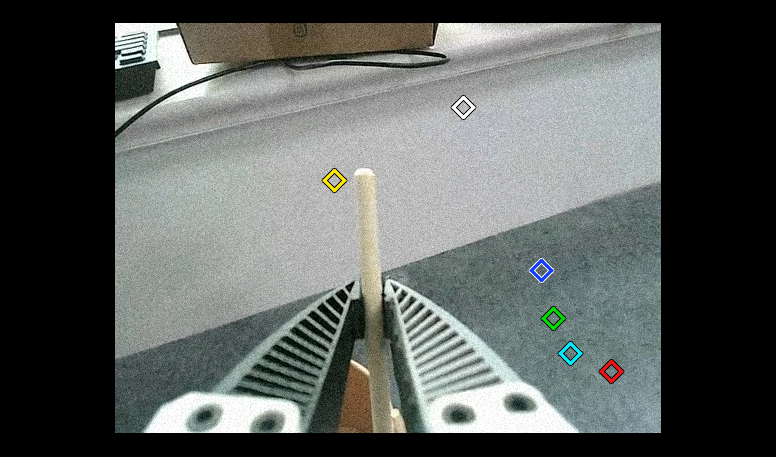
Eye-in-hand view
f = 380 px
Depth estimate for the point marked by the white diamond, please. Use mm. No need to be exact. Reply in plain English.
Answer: The depth of the point marked by the white diamond is 404 mm.
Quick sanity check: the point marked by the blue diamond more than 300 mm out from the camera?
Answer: yes
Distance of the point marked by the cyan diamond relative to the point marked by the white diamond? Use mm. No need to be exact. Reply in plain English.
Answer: distance from the point marked by the white diamond to the point marked by the cyan diamond is roughly 284 mm
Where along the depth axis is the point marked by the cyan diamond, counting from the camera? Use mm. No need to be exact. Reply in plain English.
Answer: Measured from the camera, the point marked by the cyan diamond is 410 mm away.
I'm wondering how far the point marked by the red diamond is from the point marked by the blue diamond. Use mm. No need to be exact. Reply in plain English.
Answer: From the point marked by the blue diamond to the point marked by the red diamond it is 145 mm.
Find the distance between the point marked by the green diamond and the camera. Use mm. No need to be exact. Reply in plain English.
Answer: The z-distance from the camera to the point marked by the green diamond is 445 mm.
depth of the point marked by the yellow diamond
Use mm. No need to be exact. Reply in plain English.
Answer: The range from the camera to the point marked by the yellow diamond is 405 mm.
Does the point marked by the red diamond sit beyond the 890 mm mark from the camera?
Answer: no
